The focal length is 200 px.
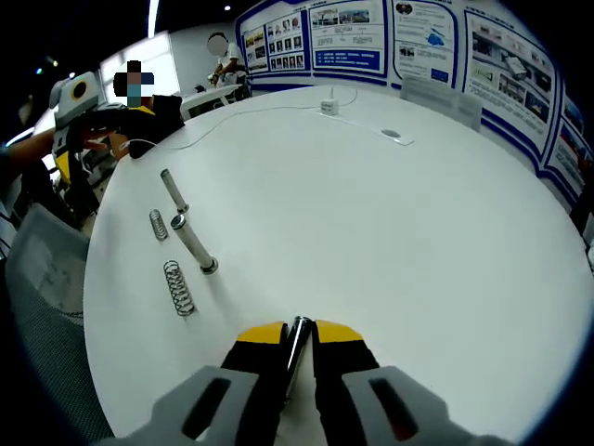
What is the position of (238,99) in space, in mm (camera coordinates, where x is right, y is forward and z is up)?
(-781, 2007, 1655)

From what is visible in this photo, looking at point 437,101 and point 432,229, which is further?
point 437,101

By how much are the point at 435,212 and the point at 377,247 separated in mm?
97

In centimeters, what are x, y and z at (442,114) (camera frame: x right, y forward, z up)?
(61.5, 57.0, 50.0)

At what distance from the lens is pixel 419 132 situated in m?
0.36

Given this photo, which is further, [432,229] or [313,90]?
[313,90]

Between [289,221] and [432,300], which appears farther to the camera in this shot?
[289,221]

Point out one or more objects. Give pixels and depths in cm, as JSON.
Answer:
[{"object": "metal pin", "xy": [297, 337], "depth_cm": 10.7}]

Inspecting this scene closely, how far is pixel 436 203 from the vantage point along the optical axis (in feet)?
0.63

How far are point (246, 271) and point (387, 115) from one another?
537 mm

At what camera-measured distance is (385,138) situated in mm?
317

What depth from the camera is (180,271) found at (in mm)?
148

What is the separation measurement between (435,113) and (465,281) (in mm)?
800

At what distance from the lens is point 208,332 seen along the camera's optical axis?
0.386 ft

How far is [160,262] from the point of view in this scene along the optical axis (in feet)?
0.53

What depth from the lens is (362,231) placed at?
17.2cm

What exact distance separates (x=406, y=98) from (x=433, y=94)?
0.15 m

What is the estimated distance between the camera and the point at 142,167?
0.34m
